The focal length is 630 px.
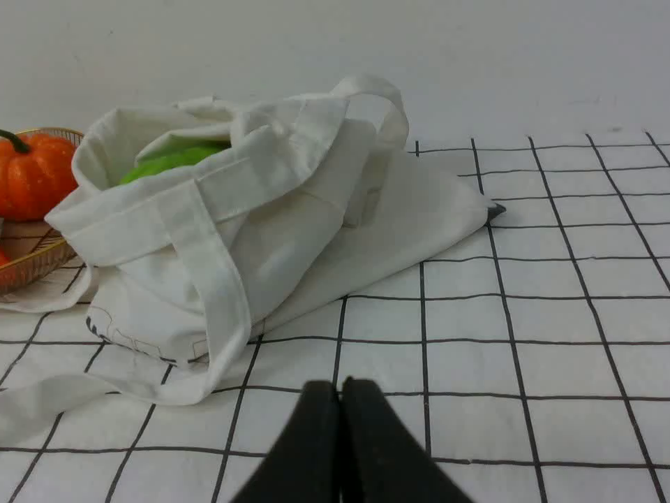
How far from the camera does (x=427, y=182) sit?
48.6 cm

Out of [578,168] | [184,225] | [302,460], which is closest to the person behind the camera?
[302,460]

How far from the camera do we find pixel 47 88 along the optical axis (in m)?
0.600

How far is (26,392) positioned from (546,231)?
14.03 inches

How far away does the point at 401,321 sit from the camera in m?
0.391

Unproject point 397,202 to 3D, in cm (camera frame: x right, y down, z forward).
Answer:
(4.6, -3.7, 47.3)

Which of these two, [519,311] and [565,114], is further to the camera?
[565,114]

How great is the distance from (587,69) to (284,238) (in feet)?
1.167

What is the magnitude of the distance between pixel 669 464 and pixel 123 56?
525 millimetres

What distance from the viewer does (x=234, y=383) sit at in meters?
0.349

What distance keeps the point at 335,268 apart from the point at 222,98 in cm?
26.1

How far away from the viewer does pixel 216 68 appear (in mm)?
582

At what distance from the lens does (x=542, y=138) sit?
59.5 cm

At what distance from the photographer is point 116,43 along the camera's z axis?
22.43 inches

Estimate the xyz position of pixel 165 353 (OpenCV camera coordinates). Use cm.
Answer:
(-9.6, 5.7, 35.3)

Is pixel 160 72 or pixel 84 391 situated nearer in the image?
pixel 84 391

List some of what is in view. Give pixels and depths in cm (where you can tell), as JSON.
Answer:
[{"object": "green gourd", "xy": [173, 160]}, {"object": "bag", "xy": [250, 230], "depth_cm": 37.1}]

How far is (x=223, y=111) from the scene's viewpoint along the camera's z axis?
1.605 feet
